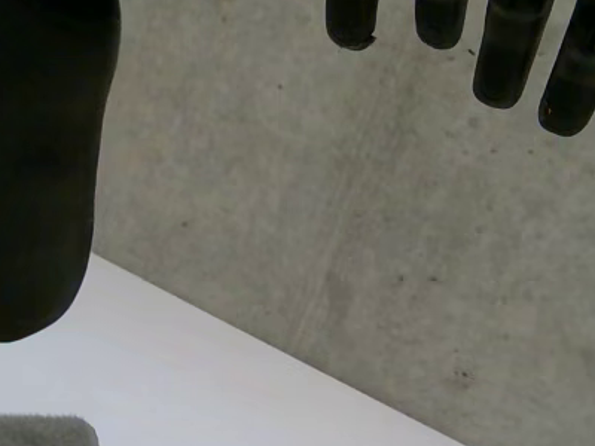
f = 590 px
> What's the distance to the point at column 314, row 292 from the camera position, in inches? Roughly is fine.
about 29 inches
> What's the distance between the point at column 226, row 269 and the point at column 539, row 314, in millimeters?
about 399 millimeters
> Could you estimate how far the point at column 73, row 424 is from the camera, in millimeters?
about 387 millimeters
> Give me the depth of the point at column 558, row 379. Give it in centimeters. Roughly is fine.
about 63 centimeters
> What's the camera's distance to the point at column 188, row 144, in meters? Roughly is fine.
about 0.81 meters
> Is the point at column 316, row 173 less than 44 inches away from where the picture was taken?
yes
